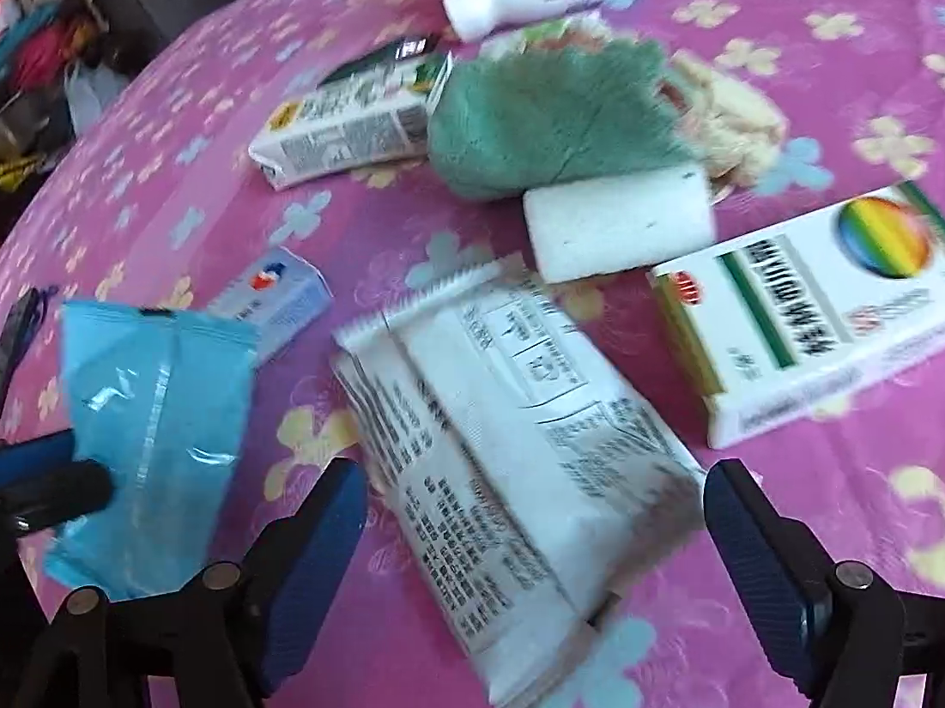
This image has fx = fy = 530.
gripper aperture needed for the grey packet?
It's about 80 millimetres across.

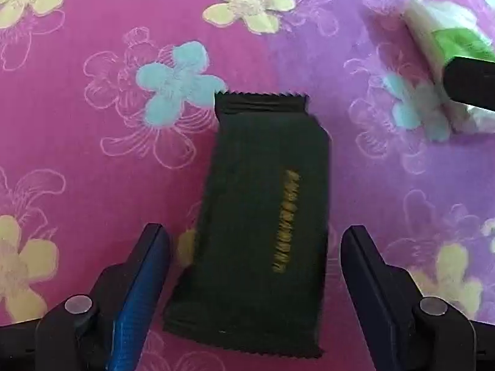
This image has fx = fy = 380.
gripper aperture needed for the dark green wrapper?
It's about 42 millimetres across.

